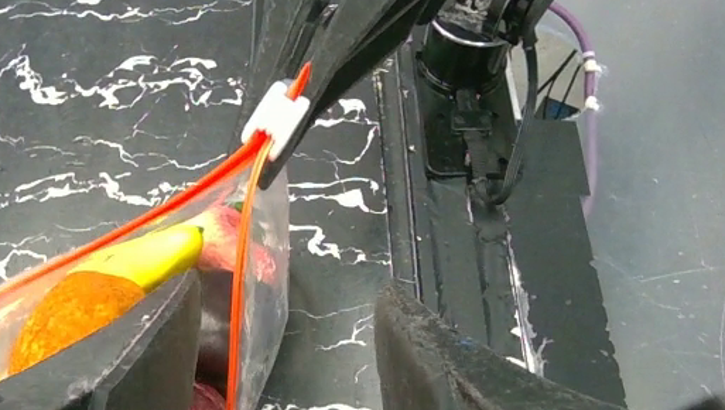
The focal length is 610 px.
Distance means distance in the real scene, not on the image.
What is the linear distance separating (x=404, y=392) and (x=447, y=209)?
1.112 feet

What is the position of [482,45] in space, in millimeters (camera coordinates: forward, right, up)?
(425, 79, 107)

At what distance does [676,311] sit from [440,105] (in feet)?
0.691

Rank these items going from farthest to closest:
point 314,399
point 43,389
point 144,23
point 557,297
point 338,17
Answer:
1. point 144,23
2. point 557,297
3. point 314,399
4. point 338,17
5. point 43,389

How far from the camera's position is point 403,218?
43.2 cm

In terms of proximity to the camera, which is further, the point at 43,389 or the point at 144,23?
the point at 144,23

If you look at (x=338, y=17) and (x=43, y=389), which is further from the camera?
(x=338, y=17)

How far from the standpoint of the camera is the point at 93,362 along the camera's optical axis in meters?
0.088

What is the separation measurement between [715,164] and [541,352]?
0.202 meters

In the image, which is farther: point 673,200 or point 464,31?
point 673,200

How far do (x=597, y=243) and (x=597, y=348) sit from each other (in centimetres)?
7.3

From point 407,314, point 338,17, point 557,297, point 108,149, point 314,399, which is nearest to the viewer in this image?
point 407,314

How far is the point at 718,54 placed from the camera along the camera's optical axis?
51.8cm

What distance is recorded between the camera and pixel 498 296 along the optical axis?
1.352 feet

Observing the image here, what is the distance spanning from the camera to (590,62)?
1.626ft

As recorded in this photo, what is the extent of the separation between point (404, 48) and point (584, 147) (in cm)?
15.4

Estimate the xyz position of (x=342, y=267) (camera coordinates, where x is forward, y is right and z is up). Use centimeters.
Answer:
(41.1, -1.4, -4.2)

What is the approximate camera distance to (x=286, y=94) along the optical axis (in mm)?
155

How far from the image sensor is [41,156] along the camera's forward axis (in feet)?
1.426

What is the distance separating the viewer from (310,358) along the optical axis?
381 mm

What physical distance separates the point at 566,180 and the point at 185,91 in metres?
0.292

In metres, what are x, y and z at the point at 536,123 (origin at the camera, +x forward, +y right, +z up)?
(0.474, 0.128, 0.060)

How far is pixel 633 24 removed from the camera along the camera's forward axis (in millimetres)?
529
